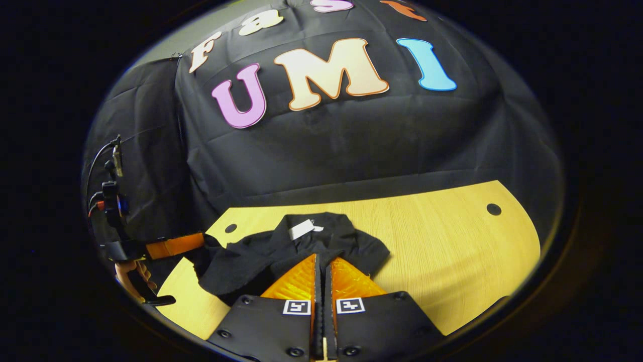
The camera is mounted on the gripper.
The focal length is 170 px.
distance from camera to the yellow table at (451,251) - 212 mm
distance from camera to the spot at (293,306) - 63 mm
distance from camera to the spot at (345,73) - 398 mm
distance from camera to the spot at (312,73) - 422 mm
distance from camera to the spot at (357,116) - 486 mm
